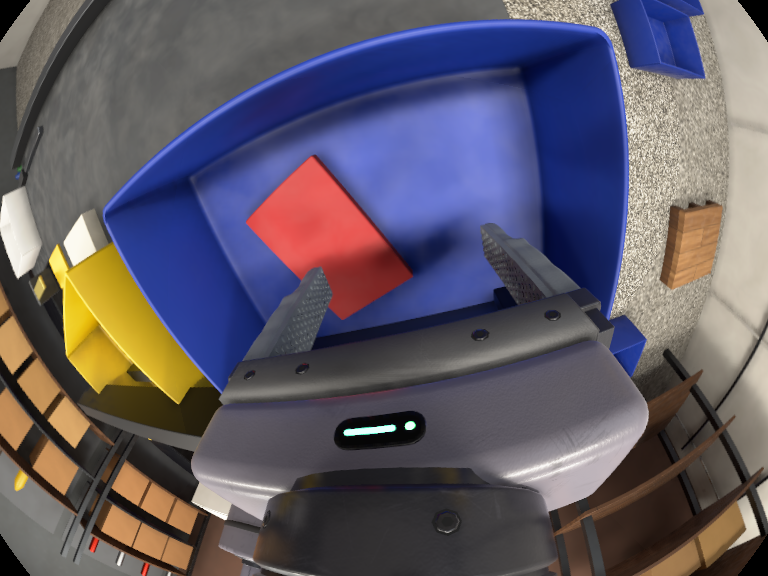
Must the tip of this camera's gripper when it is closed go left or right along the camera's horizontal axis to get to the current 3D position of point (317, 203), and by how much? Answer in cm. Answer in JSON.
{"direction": "left", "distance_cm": 6.8}

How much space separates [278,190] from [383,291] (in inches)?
5.26

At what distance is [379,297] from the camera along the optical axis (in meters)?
0.267

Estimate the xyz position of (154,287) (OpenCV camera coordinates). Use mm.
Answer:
(-179, 0, 162)

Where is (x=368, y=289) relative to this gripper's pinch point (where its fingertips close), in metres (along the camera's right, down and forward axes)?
(-0.027, 0.020, 0.077)

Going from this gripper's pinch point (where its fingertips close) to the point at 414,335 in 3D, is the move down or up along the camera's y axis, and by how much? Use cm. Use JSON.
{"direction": "down", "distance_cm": 3.1}

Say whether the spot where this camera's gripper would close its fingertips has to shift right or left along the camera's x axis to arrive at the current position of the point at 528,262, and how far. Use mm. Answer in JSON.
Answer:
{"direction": "right", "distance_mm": 51}

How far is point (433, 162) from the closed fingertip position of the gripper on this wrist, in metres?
0.092

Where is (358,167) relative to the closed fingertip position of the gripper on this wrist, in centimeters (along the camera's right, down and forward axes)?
(-3.4, -8.1, 2.8)

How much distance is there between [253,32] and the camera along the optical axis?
0.156m

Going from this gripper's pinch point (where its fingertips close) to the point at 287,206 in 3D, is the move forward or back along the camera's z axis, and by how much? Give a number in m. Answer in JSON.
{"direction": "forward", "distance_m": 0.034}

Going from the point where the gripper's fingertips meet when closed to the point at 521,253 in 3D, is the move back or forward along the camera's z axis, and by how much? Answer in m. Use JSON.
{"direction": "back", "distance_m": 0.067}

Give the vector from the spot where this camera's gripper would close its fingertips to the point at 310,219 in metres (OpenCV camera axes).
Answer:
(-0.076, -0.040, 0.040)

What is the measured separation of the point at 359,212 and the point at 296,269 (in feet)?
0.273

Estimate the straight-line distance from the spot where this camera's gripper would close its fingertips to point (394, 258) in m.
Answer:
0.059

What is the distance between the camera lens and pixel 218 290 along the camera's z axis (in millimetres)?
238

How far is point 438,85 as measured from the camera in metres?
0.172

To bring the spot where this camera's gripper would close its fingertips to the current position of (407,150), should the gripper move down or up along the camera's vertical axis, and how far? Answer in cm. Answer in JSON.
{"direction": "up", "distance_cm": 9.3}

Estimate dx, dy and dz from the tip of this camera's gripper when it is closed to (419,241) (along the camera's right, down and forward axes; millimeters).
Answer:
(20, -24, 62)

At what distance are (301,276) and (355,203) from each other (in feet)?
0.290
